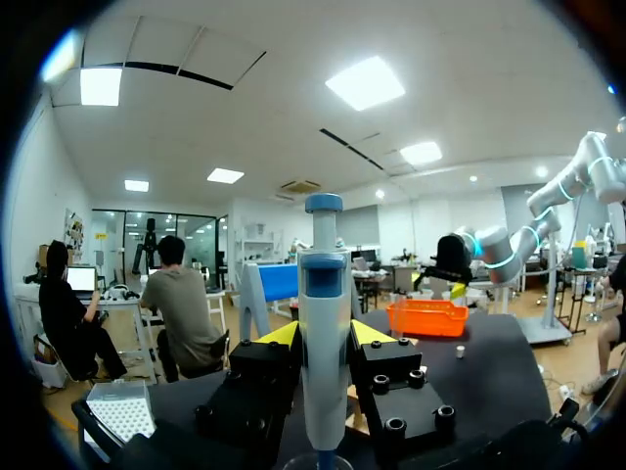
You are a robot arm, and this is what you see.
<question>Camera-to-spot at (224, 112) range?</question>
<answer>About 5.8 ft.</answer>
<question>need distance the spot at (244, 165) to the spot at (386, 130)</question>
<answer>About 7.8 ft.</answer>
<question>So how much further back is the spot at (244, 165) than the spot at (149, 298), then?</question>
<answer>About 7.6 ft.</answer>
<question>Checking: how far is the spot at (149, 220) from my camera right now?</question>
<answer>About 7.4 ft.</answer>
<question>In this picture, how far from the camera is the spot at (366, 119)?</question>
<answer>About 7.1 ft.</answer>
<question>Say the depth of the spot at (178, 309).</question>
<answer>About 3.1 ft.</answer>
